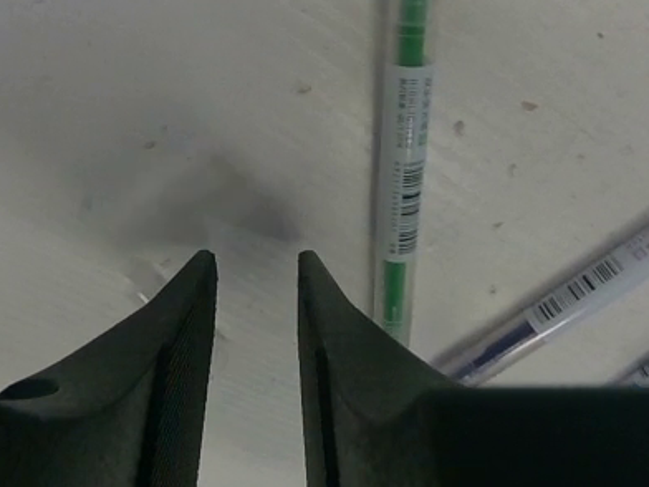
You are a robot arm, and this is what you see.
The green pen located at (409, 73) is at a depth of 13.1 cm.
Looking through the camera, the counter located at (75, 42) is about 12.6 cm away.
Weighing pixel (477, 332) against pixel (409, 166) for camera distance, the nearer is pixel (409, 166).
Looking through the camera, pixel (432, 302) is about 17.3 cm away.
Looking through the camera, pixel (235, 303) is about 16.8 cm away.
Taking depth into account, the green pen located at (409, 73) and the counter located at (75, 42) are 6.9 cm apart.
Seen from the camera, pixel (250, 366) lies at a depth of 18.1 cm.
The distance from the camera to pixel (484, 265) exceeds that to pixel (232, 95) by 3.2 cm.
